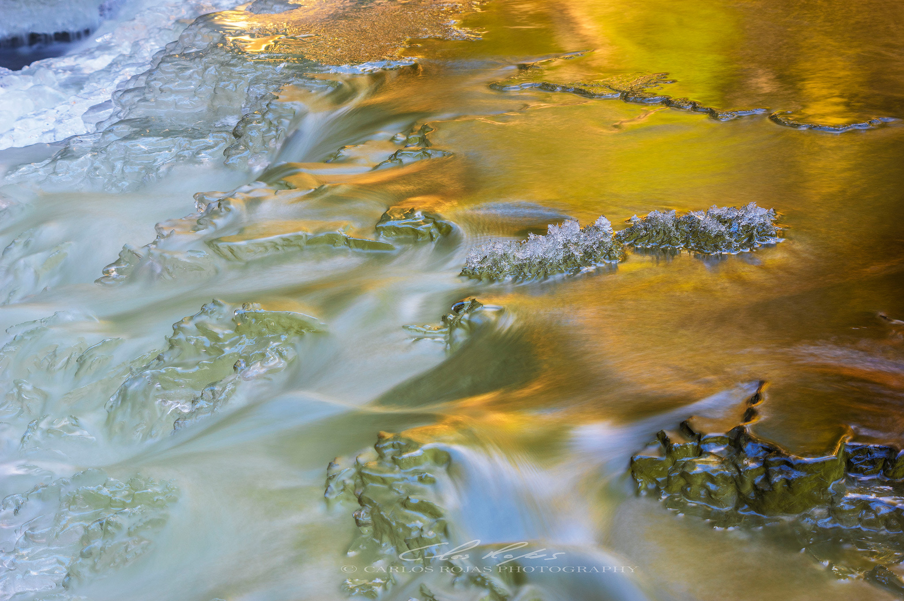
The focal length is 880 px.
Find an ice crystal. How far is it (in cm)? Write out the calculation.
Position in the image: (546, 253)
Edges: (463, 269), (620, 244)
Size in the image = sqrt((620 - 463)^2 + (269 - 244)^2) = 159 px
True size: about 31.7 cm
Depth = focal length * true size / size in the image = 880 * 31.7 / 159 = 175.4 cm
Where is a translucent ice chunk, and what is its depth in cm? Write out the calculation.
Position in the image: (704, 230)
Edges: (615, 235), (778, 228)
Size in the image = sqrt((778 - 615)^2 + (235 - 228)^2) = 163 px
True size: about 32.4 cm
Depth = focal length * true size / size in the image = 880 * 32.4 / 163 = 174.9 cm
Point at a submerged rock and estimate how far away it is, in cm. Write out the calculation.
Position in the image: (391, 504)
Edges: (384, 589), (397, 434)
Size in the image = sqrt((397 - 384)^2 + (589 - 434)^2) = 156 px
True size: about 22.8 cm
Depth = focal length * true size / size in the image = 880 * 22.8 / 156 = 128.6 cm
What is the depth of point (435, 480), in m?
1.283
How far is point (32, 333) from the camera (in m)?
1.929
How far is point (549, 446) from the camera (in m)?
1.342
